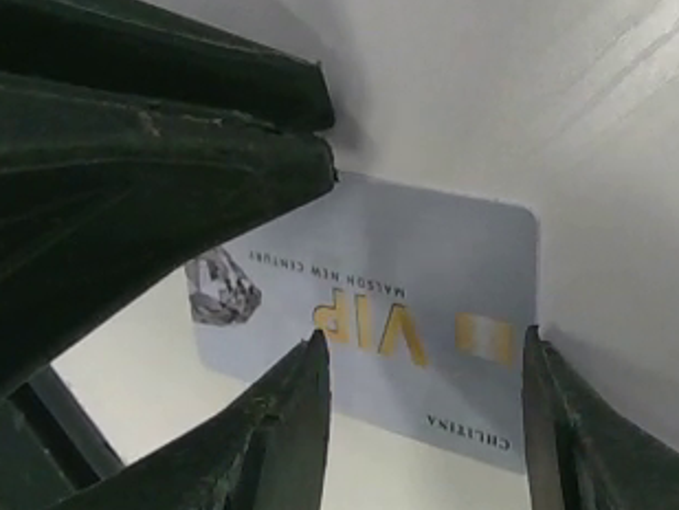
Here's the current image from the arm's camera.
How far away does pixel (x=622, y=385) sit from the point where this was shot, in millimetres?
139 mm
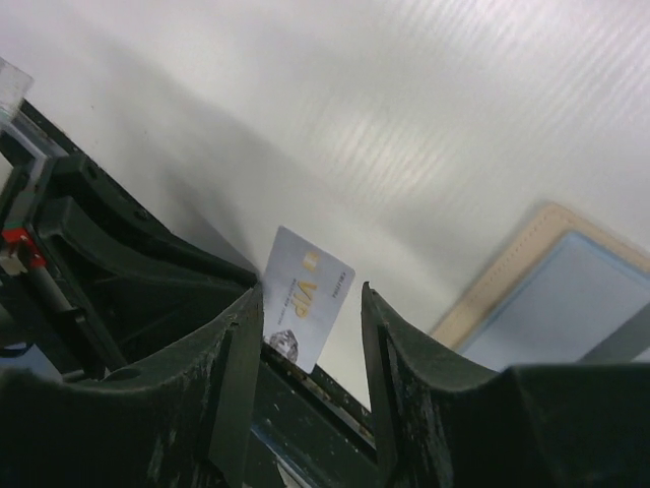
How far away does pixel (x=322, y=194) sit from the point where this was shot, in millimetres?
215 mm
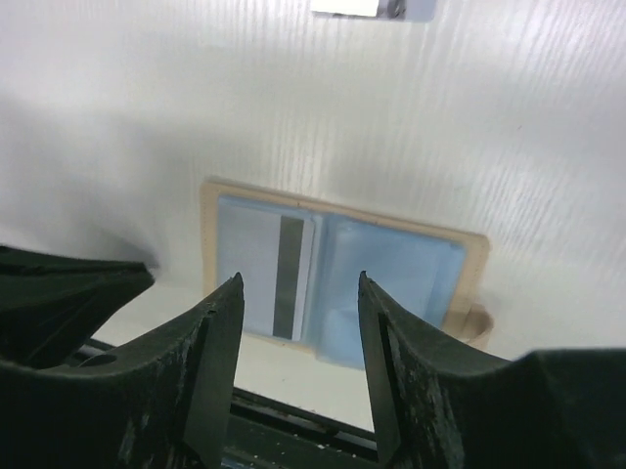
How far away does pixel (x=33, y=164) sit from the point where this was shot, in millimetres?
250 mm
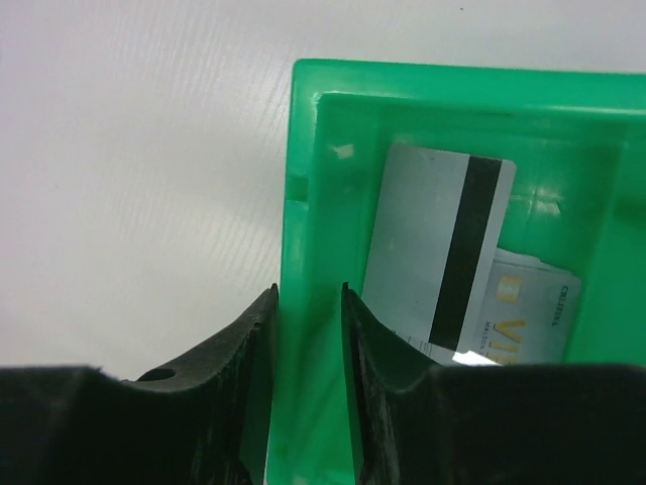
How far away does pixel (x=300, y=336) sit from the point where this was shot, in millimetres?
124 mm
